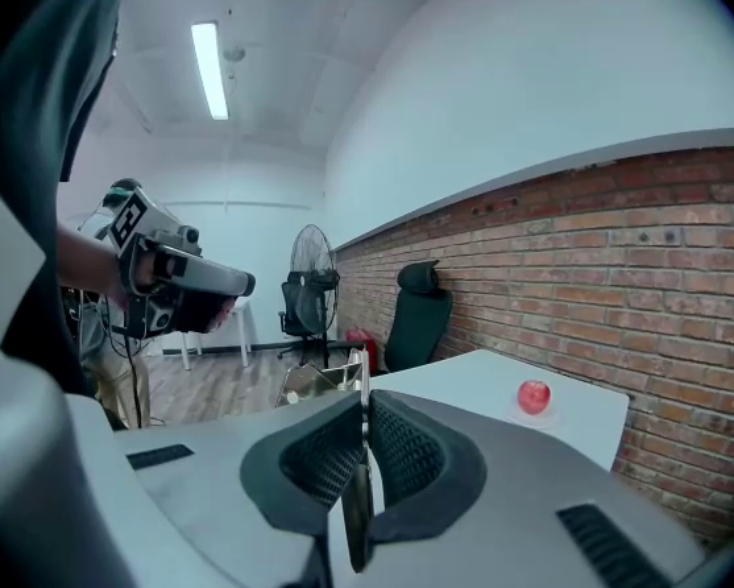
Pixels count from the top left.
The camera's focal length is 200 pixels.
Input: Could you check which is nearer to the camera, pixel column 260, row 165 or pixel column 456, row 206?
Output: pixel column 456, row 206
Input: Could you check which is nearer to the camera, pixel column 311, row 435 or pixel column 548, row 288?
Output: pixel column 311, row 435
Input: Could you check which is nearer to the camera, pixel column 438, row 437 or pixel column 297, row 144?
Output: pixel column 438, row 437
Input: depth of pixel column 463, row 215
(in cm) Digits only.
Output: 90.4
